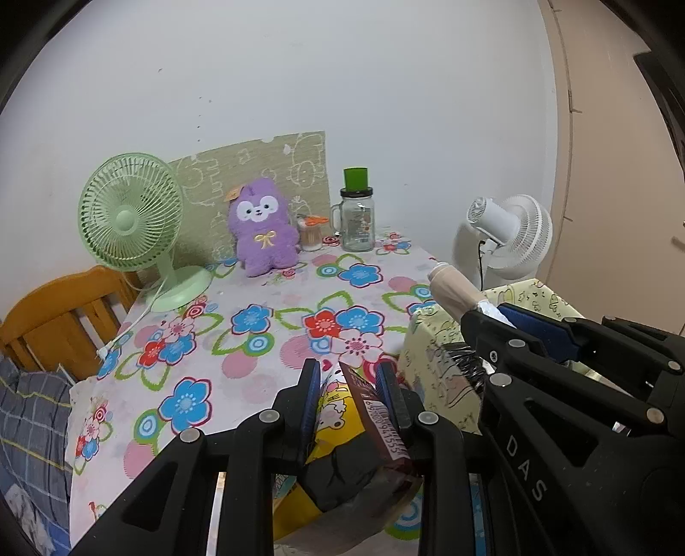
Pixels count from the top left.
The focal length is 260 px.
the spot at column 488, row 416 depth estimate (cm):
6.4
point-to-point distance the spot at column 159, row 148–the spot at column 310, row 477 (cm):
68.7
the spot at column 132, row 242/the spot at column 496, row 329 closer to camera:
spot at column 496, row 329
